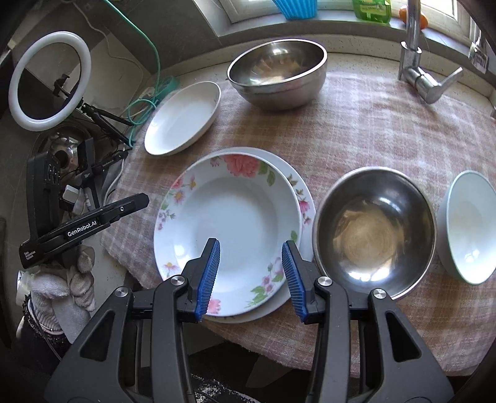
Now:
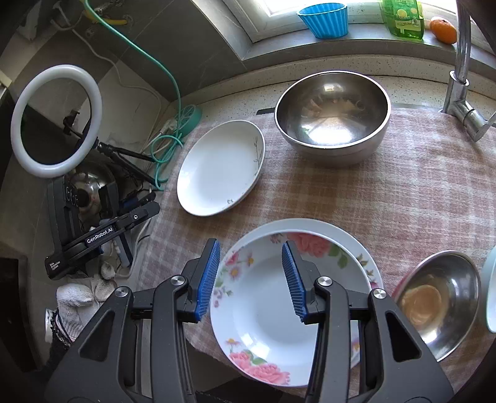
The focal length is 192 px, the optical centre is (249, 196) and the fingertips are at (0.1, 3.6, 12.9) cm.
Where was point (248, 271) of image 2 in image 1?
[191, 194]
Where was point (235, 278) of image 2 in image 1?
[178, 201]
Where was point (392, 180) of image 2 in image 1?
[331, 123]
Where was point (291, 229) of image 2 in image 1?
[229, 152]
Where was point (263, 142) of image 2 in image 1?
[221, 98]
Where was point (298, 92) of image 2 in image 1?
[253, 55]
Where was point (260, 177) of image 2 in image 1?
[214, 123]
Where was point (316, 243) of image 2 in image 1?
[248, 163]
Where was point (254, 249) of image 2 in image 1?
[196, 173]
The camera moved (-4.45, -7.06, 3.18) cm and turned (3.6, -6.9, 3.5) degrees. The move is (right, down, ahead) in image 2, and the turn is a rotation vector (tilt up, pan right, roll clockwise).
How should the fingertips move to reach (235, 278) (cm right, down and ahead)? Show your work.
Same point in image 1: (178, 201)
Lens distortion: too large to triangulate
Depth by eye ≈ 21.5 cm
Right of the camera ≈ -1.7 cm
Down from the camera ≈ 9.8 cm
From the fingertips = (right, down, depth) - fingertips = (-1.7, 9.8, 21.5) - (0.1, 3.6, 12.9) = (-1.8, 6.2, 8.6) cm
Between the fingers? no
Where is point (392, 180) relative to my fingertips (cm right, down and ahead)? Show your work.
Same point in image 1: (331, 123)
Lens distortion: too large to triangulate
Depth by eye ≈ 18.3 cm
Right of the camera ≈ 17.4 cm
Down from the camera ≈ -1.9 cm
From the fingertips = (right, down, depth) - fingertips = (17.4, -1.9, 18.3) - (0.1, 3.6, 12.9) = (17.3, -5.5, 5.4) cm
Between the fingers? no
